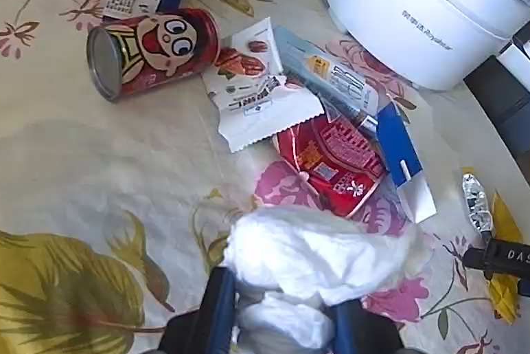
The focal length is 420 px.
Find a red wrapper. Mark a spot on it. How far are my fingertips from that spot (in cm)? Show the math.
Where the fingertips would meet: pixel (278, 286), depth ≈ 13.1 cm
Red wrapper: pixel (333, 155), depth ≈ 30.1 cm
Forward = object depth − fingertip depth = 30.1 − 13.1 = 17.0 cm
Right of the fingertips ≈ 3.9 cm
Down from the fingertips ≈ -5.0 cm
Total distance = √(forward² + right² + down²) = √(17.0² + 3.9² + (-5.0)²) = 18.1 cm
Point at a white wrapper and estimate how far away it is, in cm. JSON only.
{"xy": [257, 93], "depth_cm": 29.8}
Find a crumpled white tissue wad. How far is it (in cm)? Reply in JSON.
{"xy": [312, 256], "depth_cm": 11.4}
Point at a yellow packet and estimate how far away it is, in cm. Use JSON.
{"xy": [504, 293], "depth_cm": 35.9}
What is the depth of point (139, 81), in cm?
25.9
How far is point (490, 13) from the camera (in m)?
0.351
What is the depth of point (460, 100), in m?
0.506
